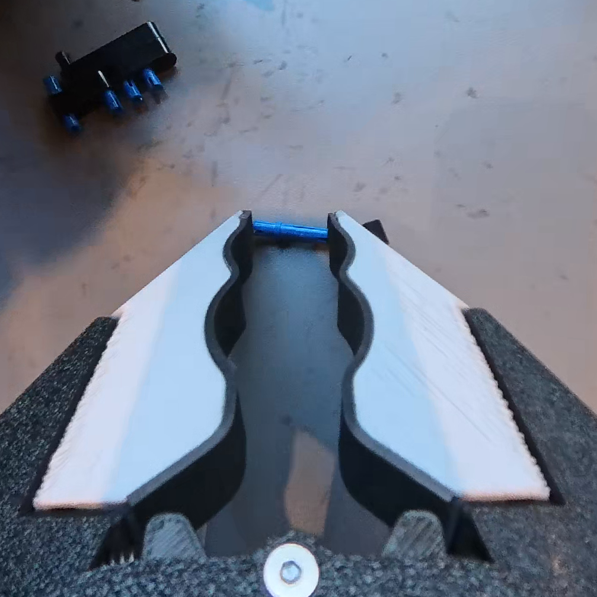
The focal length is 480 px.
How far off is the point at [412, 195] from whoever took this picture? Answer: 15.3 centimeters
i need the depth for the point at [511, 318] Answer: 14.4 centimeters
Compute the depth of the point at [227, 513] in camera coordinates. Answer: 14.3 centimeters
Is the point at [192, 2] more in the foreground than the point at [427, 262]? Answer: no
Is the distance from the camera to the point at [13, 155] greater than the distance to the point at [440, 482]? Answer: yes
